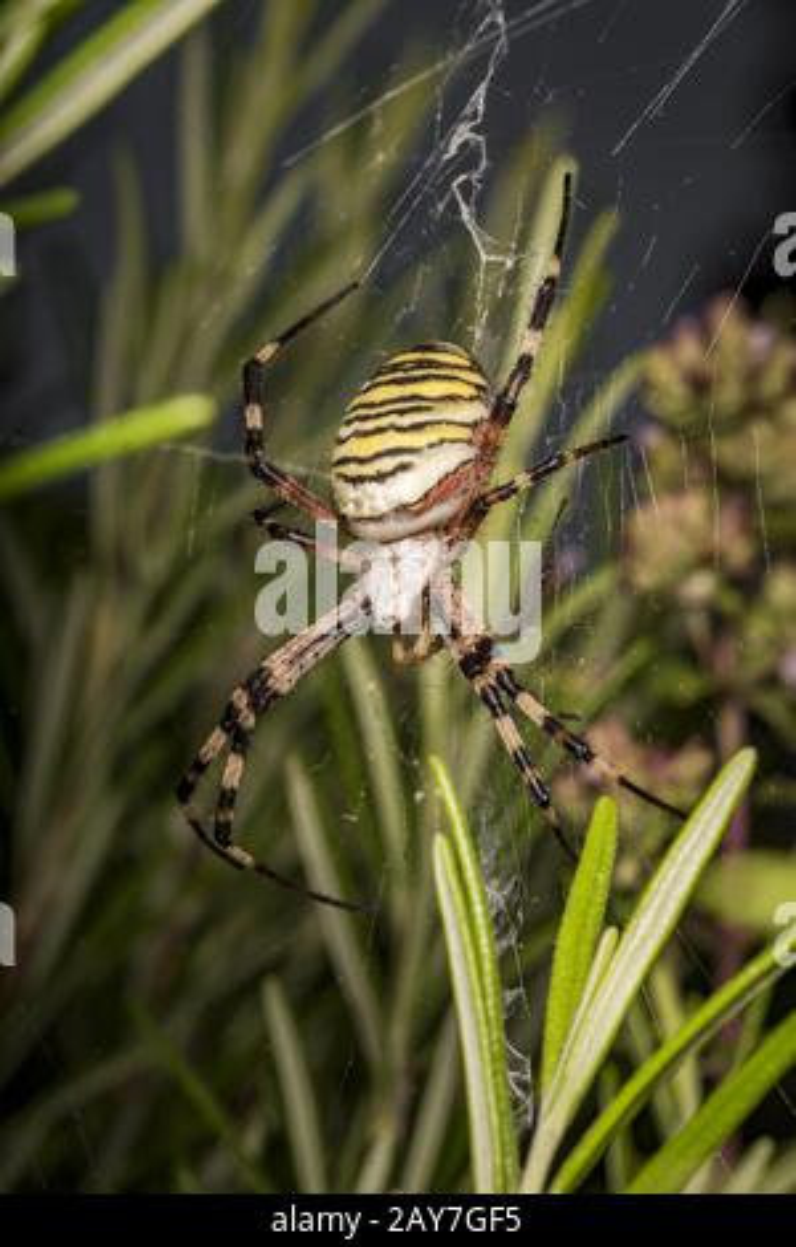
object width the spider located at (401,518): 0.034 m.
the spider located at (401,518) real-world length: 0.050 m.
